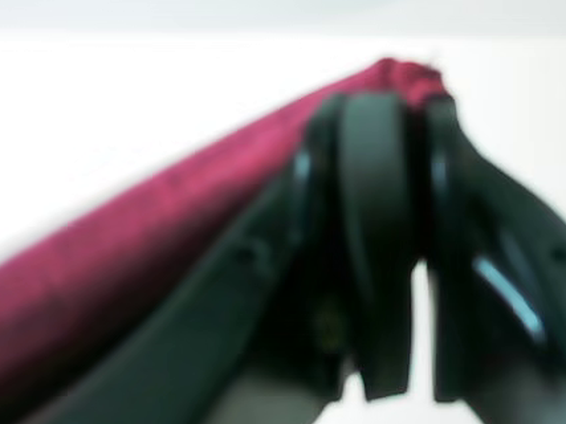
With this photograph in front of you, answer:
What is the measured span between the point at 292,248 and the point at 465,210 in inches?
0.89

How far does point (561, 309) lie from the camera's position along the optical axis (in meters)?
0.07

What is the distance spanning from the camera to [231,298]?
7.9 centimetres

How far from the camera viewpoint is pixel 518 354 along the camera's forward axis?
0.256 ft

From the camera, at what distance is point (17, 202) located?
43.6 cm

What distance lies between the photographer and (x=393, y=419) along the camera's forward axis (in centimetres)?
33.9

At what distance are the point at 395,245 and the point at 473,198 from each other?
0.039ft

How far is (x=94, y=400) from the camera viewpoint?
0.07 meters

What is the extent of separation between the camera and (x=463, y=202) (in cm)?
9.0

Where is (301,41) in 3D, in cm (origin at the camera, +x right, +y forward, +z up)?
(1.4, 48.7, 11.3)

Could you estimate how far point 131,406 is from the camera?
0.217 feet

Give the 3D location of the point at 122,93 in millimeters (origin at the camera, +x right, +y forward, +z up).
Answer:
(-97, 477, 74)

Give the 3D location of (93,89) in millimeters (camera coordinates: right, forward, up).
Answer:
(-115, 481, 77)

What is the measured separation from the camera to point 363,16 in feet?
1.62

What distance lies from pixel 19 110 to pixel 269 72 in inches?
6.03
